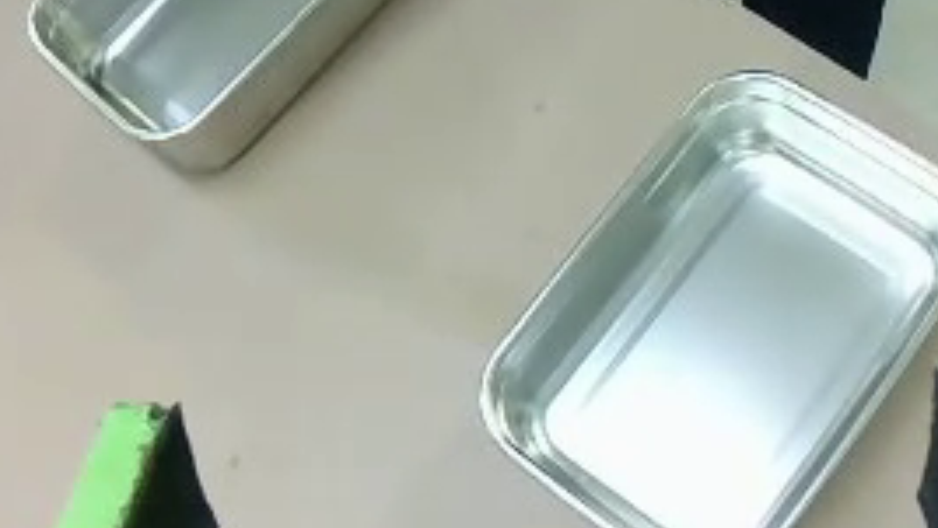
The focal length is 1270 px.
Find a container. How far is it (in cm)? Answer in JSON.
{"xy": [719, 337], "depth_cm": 50.4}
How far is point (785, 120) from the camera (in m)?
0.49
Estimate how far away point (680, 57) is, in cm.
57.0
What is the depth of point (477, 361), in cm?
52.1
